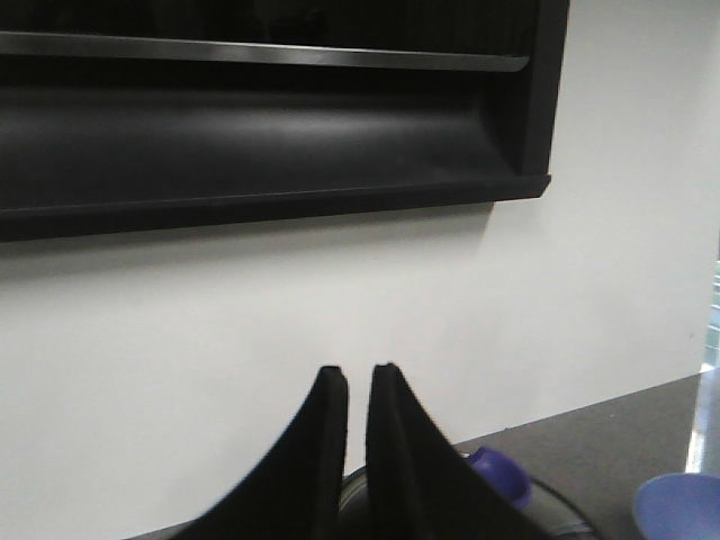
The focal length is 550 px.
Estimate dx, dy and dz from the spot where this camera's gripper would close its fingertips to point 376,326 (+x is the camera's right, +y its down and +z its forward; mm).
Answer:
(17, 49, 455)

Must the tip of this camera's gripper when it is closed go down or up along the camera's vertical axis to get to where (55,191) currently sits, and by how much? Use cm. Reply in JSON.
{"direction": "up", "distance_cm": 7.0}

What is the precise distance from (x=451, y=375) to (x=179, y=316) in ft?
1.02

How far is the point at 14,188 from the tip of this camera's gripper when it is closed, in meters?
0.34

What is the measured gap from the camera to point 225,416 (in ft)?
1.71

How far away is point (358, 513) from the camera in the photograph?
14.11 inches

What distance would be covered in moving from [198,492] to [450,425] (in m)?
0.28

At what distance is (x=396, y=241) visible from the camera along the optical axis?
0.56m

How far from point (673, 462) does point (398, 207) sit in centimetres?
45.1

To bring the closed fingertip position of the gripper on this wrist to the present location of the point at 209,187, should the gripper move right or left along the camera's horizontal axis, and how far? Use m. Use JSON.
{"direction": "left", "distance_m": 0.111}

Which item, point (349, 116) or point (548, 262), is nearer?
point (349, 116)

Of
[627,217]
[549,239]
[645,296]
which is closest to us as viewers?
[549,239]

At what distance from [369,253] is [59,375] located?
0.29m

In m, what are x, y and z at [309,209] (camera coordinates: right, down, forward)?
(-0.041, -0.031, 0.446)

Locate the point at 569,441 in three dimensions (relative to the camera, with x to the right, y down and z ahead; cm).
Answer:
(25.1, 23.2, 67.0)

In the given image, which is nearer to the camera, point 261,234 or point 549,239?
point 261,234

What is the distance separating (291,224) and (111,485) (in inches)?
10.92

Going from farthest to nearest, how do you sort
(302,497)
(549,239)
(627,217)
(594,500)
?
(627,217)
(549,239)
(594,500)
(302,497)

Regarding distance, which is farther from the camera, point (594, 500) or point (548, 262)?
point (548, 262)

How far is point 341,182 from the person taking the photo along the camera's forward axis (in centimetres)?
45.4

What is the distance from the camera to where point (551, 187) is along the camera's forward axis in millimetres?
627

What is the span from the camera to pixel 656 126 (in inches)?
26.42

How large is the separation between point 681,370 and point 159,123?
2.547 ft

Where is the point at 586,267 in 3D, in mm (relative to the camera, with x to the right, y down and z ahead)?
(275, 24, 678)

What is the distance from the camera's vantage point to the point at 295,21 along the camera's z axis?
44.8cm

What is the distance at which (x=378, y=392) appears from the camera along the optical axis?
10.0 cm

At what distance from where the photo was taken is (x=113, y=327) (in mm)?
460
